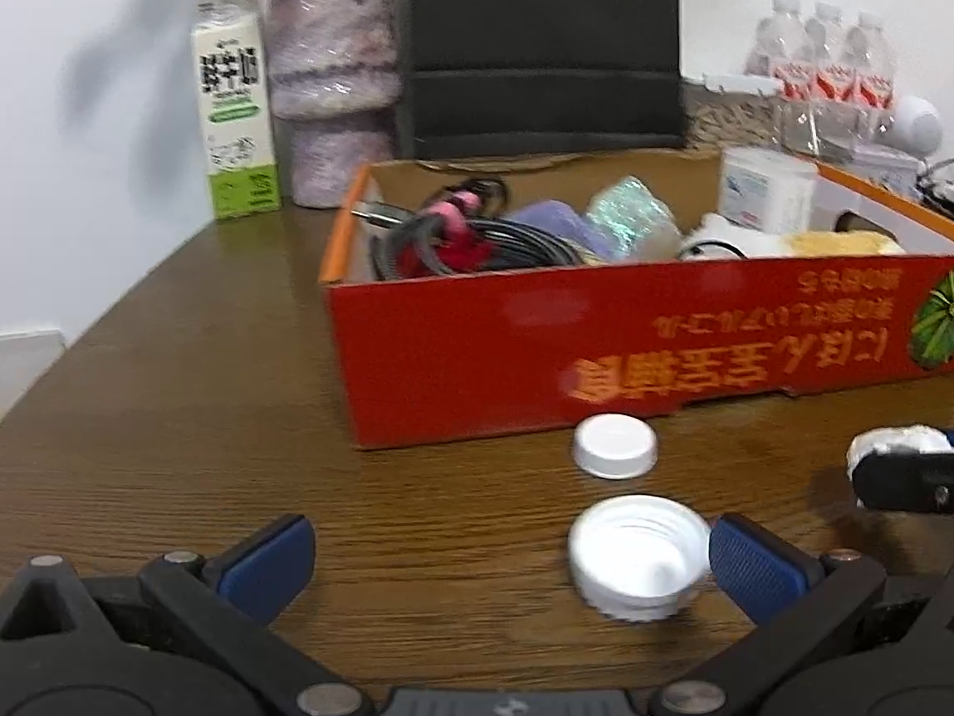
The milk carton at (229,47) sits 51.0 cm from the camera.
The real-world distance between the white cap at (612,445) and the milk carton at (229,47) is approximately 54.8 cm.
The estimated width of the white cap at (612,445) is 3.1 cm.
